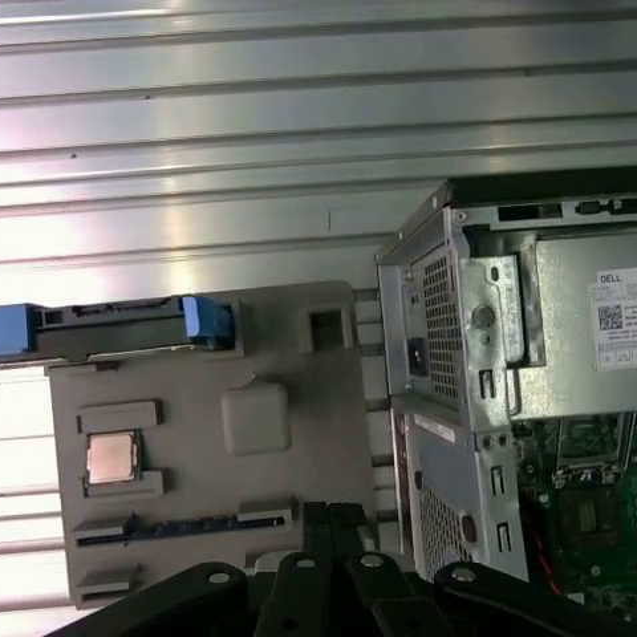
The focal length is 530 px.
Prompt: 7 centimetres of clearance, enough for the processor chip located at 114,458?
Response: Yes.

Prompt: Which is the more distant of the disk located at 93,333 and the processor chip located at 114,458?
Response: The processor chip.

